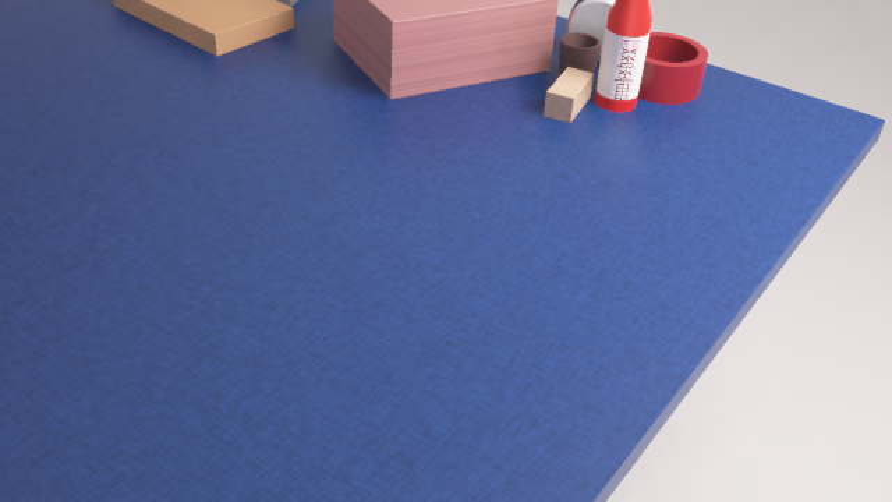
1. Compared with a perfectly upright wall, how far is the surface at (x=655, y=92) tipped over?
0°
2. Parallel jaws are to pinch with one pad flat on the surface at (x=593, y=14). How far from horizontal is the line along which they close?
0°
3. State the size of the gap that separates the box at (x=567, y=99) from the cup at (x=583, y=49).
2.7 centimeters
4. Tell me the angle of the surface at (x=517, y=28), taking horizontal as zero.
90°
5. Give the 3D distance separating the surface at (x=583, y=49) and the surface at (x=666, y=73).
10.2 centimeters
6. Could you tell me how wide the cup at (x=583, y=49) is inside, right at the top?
4.0 centimeters
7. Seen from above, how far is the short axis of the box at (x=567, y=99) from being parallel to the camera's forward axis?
65°
